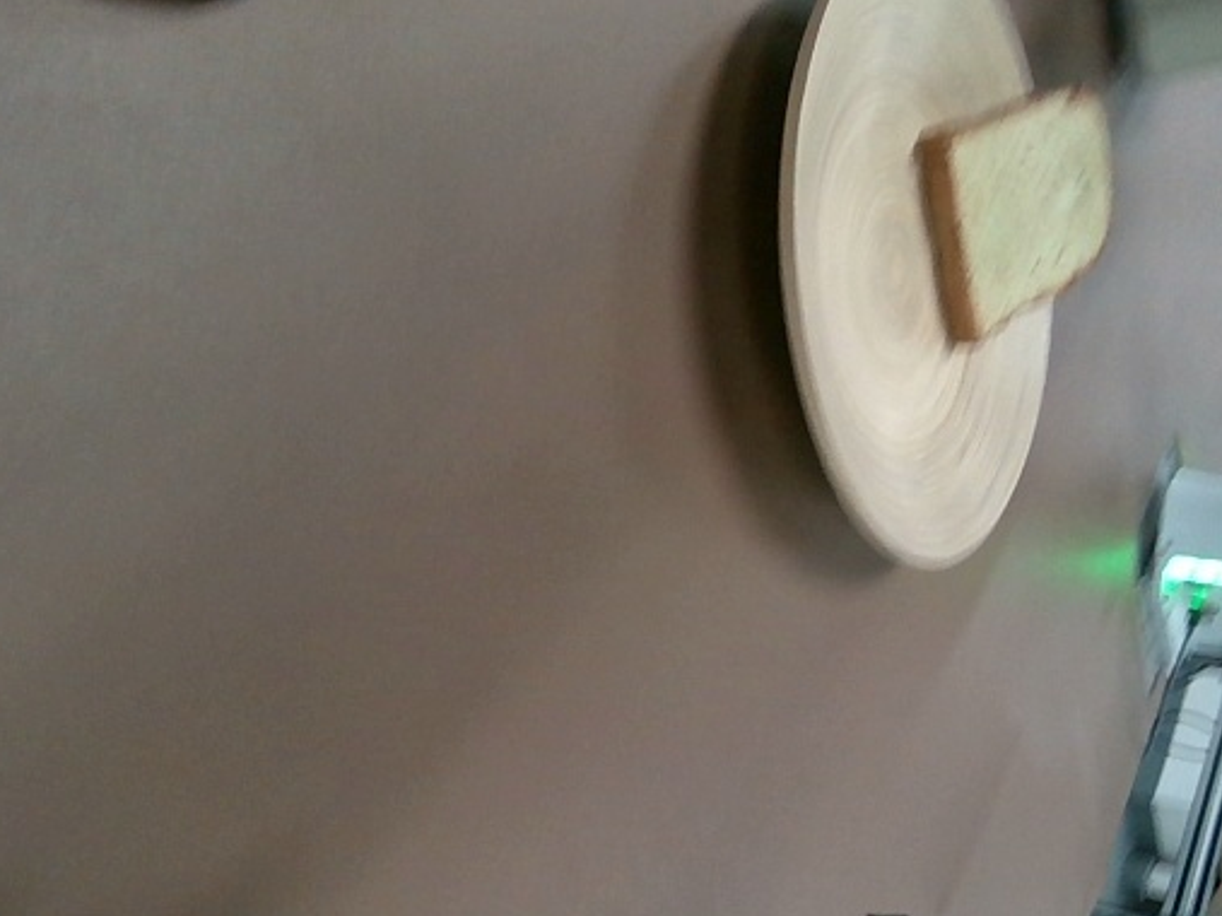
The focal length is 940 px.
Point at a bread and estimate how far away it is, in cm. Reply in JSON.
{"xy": [1015, 177], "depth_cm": 51.0}
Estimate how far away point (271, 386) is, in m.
0.255
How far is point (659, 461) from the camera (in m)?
0.381
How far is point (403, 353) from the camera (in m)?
0.286
